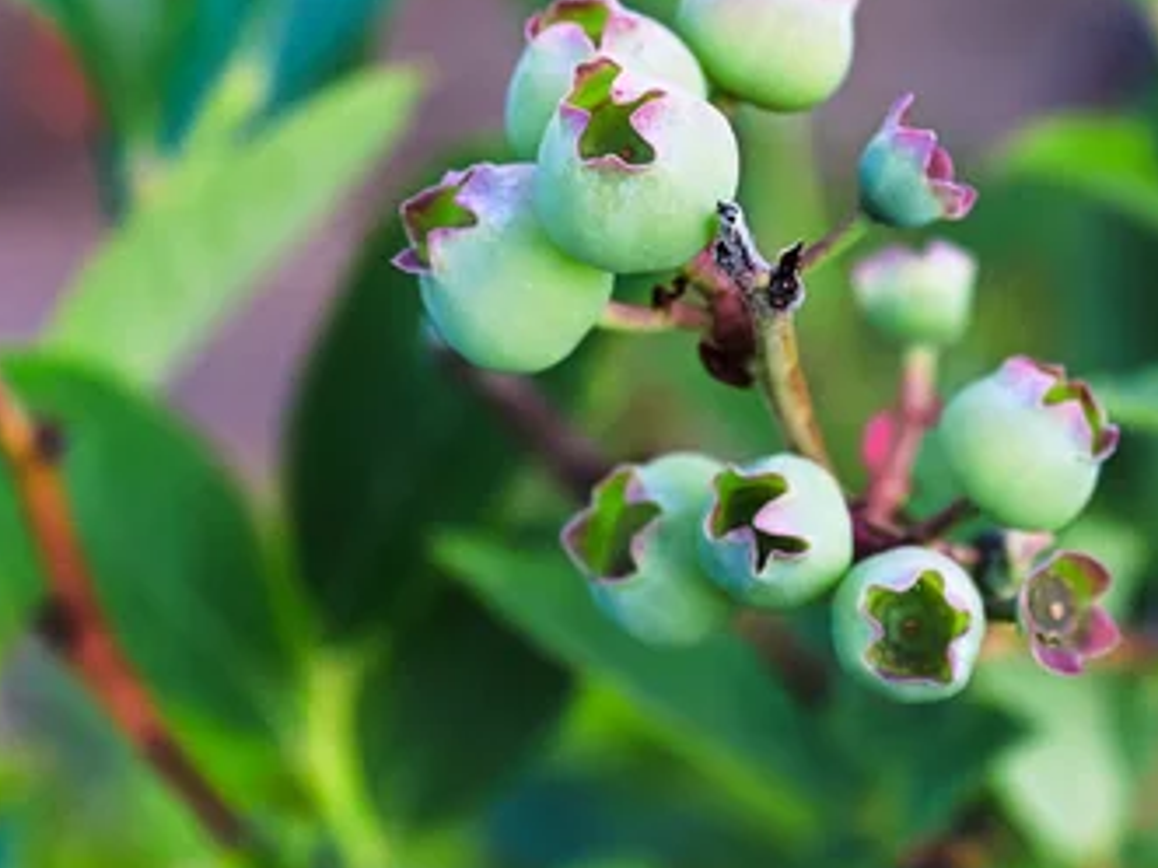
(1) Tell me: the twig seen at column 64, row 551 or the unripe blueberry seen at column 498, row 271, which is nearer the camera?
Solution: the unripe blueberry
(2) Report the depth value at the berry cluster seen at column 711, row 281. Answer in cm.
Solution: 15.9 cm
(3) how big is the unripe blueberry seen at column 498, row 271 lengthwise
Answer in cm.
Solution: 1.0 cm
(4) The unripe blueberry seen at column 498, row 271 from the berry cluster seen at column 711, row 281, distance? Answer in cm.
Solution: 1.1 cm
